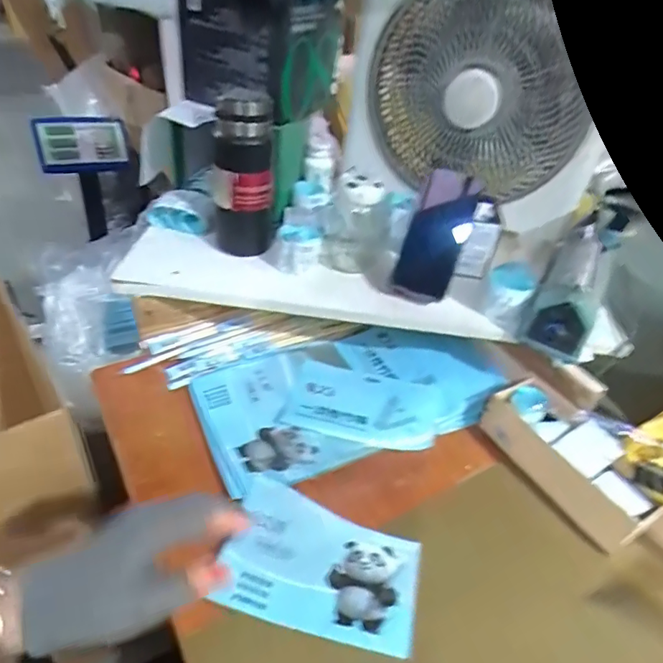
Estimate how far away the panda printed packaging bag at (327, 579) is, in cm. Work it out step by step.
Edges: (221, 548), (415, 616)
Physical size ≈ 20.8 cm
Apparent size = √((415 − 221)² + (616 − 548)²) = 206 px
Focal length ≈ 500 px
Distance = focal length × physical size / apparent size = 500 × 20.8 / 206 = 50.5 cm
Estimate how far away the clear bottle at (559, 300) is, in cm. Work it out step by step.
Edges: (595, 222), (533, 346)
Physical size ≈ 19.2 cm
Apparent size = √((595 − 533)² + (346 − 222)²) = 139 px
Distance = focal length × physical size / apparent size = 500 × 19.2 / 139 = 69.1 cm
